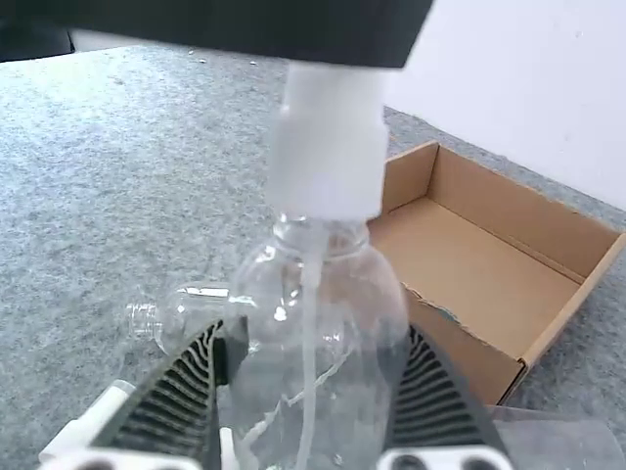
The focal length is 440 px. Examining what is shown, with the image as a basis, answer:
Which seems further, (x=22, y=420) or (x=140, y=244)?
(x=140, y=244)

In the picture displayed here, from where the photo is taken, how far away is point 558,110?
42.6 centimetres

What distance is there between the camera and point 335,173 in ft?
0.279

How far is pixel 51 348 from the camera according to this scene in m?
0.236

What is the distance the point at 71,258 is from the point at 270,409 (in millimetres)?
241

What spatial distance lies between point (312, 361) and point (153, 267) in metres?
0.227

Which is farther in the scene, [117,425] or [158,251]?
[158,251]

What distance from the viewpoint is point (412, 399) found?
0.093 meters

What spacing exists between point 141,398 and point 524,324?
272mm

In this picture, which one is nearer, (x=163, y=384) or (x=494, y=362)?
(x=163, y=384)

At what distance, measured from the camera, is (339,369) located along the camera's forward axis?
0.319 feet

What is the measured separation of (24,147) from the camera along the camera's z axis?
392 mm

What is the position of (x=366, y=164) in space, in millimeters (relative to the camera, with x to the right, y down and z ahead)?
(8, -14, 84)

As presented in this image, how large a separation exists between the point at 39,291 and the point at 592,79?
0.466 metres

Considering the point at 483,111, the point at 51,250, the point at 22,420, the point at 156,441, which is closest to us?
the point at 156,441

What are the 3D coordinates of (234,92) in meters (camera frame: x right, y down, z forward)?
(-0.105, -0.171, 0.530)

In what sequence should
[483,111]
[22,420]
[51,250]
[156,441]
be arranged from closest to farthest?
[156,441] < [22,420] < [51,250] < [483,111]

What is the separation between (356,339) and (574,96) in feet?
1.370

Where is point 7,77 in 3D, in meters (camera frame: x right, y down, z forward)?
(-0.357, -0.179, 0.498)

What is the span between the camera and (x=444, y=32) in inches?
18.90

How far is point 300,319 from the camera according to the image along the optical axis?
94mm

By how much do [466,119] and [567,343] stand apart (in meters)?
0.292

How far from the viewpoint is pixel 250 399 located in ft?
0.351
